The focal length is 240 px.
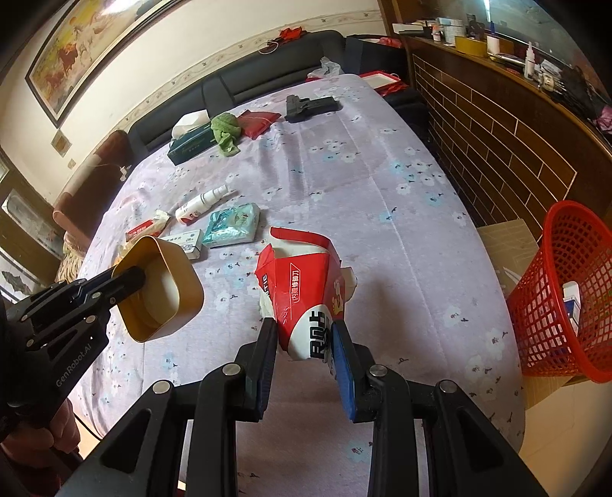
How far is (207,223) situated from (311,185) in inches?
6.45

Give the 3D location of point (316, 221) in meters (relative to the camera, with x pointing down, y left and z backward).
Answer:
(-0.046, -0.017, -0.260)

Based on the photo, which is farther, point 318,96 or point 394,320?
point 318,96

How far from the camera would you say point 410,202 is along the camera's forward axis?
9.10 inches

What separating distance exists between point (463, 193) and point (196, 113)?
923 mm

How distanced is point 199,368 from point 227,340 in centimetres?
4.7

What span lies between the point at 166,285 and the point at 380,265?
18.0cm

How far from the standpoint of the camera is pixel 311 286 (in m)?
0.113

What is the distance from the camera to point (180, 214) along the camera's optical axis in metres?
0.330

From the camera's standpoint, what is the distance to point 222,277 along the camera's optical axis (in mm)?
266

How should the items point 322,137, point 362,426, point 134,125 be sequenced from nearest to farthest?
point 362,426 → point 322,137 → point 134,125

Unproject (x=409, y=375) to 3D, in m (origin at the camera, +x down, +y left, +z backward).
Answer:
(0.087, -0.083, -0.153)

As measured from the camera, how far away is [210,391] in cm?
6.1

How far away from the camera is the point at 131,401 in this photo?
210 mm

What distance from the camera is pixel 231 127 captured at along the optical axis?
423mm

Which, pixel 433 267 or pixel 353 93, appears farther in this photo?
pixel 353 93

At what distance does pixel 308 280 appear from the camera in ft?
0.381

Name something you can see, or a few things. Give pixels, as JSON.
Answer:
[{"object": "red mesh basket", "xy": [562, 291]}]
